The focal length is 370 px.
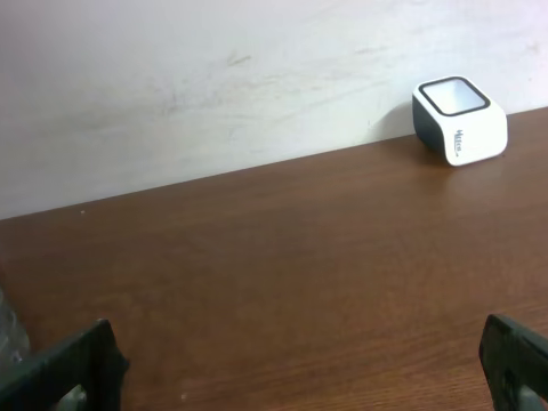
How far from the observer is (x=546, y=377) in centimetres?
6.2

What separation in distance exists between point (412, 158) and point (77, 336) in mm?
526

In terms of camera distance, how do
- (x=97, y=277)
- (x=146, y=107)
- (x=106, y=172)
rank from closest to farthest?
(x=97, y=277) < (x=146, y=107) < (x=106, y=172)

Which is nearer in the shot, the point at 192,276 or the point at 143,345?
the point at 143,345

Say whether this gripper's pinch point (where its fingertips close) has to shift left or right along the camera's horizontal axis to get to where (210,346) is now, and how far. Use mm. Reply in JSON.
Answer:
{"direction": "left", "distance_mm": 61}

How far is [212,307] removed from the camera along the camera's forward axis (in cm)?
36.6

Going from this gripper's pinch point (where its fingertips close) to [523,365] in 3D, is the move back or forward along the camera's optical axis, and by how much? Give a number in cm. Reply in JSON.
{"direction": "back", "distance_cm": 2.7}

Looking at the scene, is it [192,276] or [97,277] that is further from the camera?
[97,277]

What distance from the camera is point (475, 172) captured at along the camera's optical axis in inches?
18.20

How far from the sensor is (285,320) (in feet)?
1.083

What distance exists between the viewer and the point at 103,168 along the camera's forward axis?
649 millimetres

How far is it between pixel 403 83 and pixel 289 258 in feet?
1.163

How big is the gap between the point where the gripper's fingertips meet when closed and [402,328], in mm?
229

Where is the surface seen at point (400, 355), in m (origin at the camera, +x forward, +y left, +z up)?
(0.271, -0.095, -0.113)

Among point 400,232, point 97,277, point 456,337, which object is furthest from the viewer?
point 97,277

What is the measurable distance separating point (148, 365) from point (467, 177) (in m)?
0.418

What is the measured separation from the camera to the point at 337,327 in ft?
1.015

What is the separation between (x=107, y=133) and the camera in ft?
2.027

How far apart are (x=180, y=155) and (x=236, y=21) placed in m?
0.232

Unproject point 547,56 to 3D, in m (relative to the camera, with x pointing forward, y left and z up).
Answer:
(0.546, -0.429, 0.234)

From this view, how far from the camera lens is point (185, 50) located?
553 mm

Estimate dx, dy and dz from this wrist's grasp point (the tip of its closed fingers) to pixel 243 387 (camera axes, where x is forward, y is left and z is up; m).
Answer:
(0.188, 0.029, -0.105)

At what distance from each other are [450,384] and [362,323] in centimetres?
8.1

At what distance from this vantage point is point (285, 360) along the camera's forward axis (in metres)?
0.294

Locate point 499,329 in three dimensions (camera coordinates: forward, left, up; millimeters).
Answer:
(79, -50, -28)

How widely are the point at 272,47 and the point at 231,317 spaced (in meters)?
0.394
